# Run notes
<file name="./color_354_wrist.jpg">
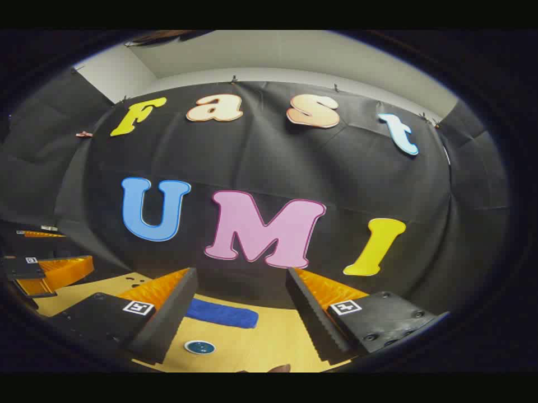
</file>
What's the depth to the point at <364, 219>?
0.52 m

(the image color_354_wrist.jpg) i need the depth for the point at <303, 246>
0.53 m

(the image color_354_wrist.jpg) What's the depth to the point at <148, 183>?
0.54 m

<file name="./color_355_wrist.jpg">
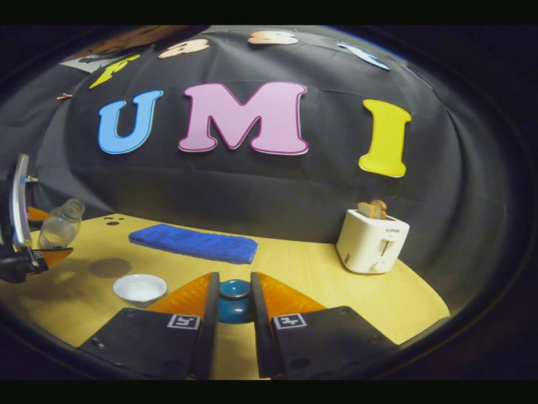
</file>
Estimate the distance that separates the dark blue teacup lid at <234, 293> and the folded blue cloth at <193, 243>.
0.35 m

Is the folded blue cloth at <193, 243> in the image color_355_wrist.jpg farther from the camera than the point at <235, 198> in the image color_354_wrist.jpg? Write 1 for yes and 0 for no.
0

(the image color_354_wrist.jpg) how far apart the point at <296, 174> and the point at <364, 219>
0.30 m

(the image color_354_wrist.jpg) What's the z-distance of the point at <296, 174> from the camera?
0.54 m

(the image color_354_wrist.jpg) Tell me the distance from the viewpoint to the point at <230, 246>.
0.53 m

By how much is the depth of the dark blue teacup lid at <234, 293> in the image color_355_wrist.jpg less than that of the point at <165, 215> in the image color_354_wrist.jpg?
0.42 m

